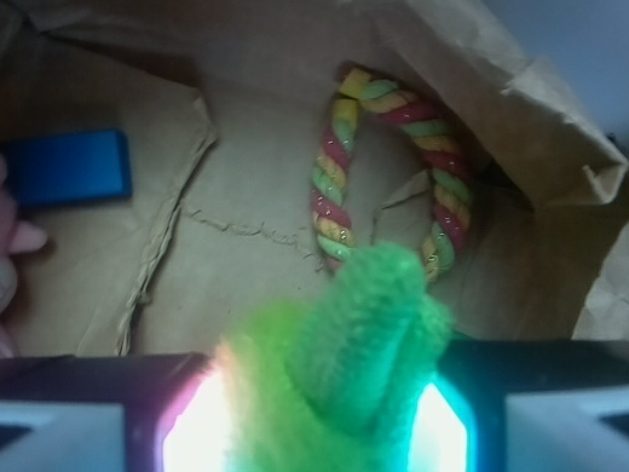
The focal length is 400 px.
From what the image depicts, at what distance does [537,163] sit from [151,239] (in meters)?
0.170

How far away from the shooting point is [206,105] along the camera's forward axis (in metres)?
0.205

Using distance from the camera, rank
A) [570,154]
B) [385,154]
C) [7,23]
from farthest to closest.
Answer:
[385,154], [7,23], [570,154]

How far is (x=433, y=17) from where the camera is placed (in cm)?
10.8

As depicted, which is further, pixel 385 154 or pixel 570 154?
pixel 385 154

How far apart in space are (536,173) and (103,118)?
19.5cm

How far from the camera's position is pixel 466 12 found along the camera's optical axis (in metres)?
0.105

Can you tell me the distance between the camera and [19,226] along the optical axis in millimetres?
173

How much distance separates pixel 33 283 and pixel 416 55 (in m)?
0.203

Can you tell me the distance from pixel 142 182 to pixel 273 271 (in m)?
0.081

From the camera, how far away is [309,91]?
0.673 feet

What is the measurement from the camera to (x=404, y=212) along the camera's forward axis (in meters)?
0.218

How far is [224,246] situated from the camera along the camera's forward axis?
8.08 inches

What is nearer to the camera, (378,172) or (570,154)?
(570,154)

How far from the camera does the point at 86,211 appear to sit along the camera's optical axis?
0.193 meters

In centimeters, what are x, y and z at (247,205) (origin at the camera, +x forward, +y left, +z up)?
(20.8, 3.5, 1.6)

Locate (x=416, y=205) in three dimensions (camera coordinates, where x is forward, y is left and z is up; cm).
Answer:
(21.8, -5.5, 1.7)

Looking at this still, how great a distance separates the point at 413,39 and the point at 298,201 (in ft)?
0.321

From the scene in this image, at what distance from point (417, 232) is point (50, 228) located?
190mm

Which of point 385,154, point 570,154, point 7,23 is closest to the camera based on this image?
point 570,154

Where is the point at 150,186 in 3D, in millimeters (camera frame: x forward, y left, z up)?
(198, 83, 25)

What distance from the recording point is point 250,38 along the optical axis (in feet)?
0.604
